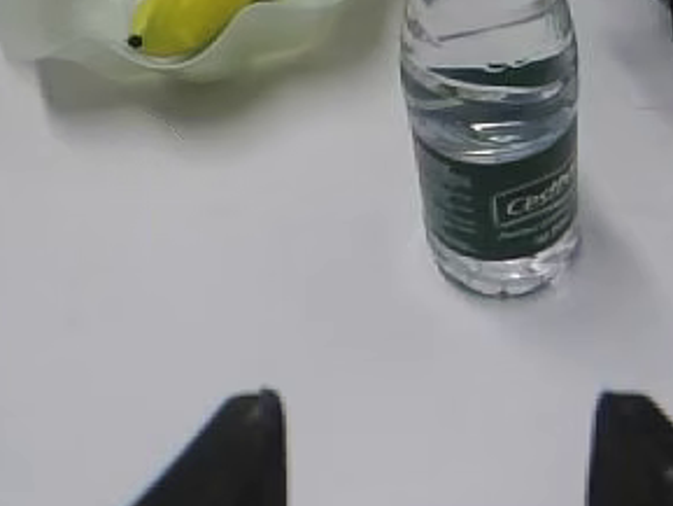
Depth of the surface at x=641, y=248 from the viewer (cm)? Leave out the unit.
43.5
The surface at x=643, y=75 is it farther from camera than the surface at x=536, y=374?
Yes.
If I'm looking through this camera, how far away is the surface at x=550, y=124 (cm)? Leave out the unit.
36.7
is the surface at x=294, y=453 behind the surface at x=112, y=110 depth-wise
No.
